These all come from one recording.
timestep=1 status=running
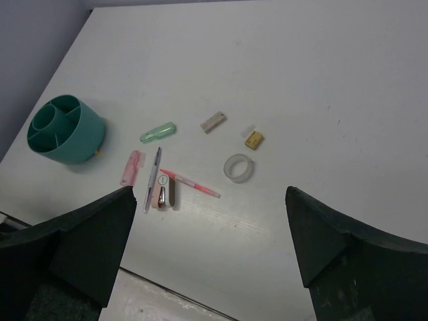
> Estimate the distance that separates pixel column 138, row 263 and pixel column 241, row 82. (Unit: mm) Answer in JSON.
{"value_mm": 424}
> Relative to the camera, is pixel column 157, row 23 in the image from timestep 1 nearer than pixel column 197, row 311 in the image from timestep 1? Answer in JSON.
{"value": false}
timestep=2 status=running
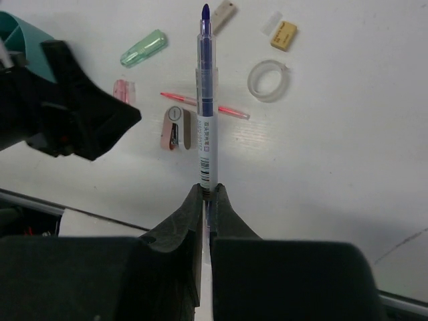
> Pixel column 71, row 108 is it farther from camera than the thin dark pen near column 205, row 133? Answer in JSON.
{"value": true}
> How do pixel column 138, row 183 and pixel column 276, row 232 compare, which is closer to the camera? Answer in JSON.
{"value": "pixel column 276, row 232"}
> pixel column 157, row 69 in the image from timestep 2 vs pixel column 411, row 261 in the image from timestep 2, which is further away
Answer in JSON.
{"value": "pixel column 157, row 69 in the image from timestep 2"}
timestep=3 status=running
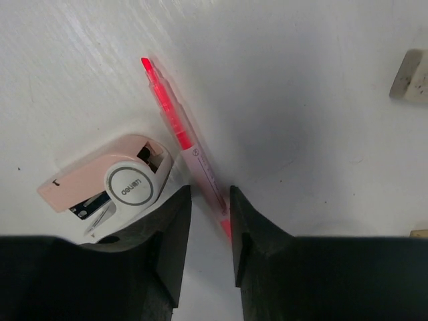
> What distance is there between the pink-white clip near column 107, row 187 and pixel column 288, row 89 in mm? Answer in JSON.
{"value_mm": 95}
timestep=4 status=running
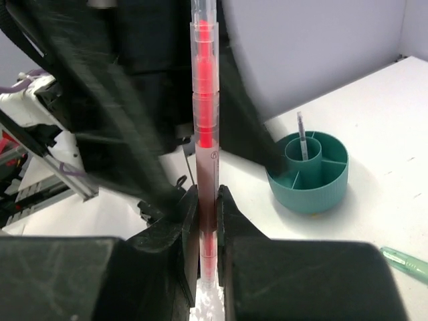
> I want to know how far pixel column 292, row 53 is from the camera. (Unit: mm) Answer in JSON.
{"value_mm": 695}
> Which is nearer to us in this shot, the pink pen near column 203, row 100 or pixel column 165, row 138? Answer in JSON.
{"value": "pink pen near column 203, row 100"}
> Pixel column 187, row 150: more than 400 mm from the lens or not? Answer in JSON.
{"value": true}
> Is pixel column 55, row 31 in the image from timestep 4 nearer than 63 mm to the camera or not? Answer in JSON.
{"value": false}
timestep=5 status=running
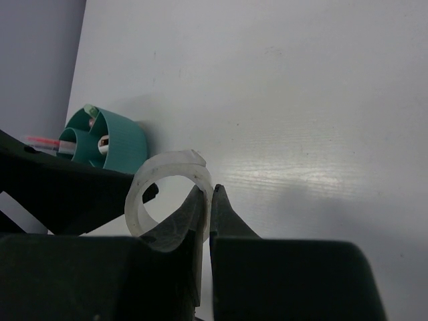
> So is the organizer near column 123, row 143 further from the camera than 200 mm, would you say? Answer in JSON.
{"value": true}
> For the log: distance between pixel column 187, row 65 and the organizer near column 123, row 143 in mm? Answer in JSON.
{"value_mm": 173}
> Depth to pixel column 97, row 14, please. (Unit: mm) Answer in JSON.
{"value_mm": 653}
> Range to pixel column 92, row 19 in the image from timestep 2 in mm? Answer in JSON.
{"value_mm": 456}
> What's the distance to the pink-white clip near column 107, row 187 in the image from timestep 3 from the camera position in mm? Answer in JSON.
{"value_mm": 120}
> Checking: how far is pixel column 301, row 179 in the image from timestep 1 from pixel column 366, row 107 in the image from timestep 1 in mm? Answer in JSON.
{"value_mm": 178}
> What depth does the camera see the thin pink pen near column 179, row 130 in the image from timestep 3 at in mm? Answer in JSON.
{"value_mm": 129}
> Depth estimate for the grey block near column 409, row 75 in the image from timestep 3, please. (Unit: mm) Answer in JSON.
{"value_mm": 109}
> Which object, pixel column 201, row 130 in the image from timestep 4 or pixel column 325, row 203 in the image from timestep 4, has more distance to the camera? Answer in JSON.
{"value": "pixel column 325, row 203 in the image from timestep 4"}
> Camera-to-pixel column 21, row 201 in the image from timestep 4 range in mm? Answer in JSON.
{"value_mm": 863}
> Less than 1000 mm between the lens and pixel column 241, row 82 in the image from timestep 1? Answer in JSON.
{"value": true}
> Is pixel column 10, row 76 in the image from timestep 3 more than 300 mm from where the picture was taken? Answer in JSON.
{"value": false}
